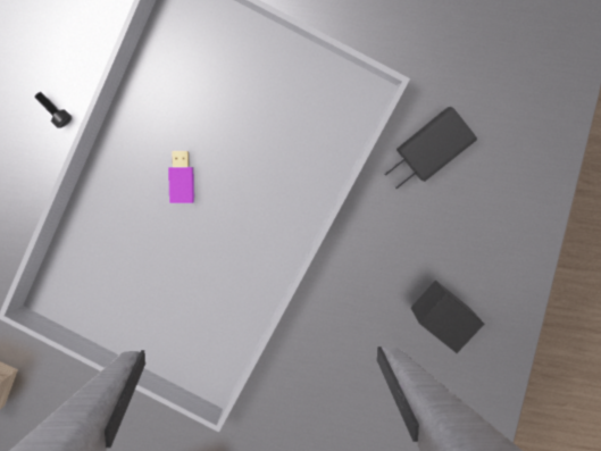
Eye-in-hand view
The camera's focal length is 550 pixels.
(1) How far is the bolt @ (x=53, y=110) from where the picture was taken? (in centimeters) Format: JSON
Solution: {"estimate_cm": 40.6}
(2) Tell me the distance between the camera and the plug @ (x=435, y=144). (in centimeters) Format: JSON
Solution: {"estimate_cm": 39.2}
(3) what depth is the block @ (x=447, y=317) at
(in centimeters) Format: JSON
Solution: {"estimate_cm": 39.0}
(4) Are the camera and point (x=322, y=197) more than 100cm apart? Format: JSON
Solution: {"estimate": false}
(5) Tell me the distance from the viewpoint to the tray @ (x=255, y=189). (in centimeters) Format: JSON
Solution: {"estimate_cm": 41.7}
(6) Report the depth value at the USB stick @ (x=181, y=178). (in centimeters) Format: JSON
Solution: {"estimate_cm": 41.1}
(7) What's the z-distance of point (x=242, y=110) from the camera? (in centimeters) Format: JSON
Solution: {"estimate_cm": 40.9}
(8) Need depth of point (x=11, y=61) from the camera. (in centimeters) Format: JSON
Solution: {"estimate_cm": 41.2}
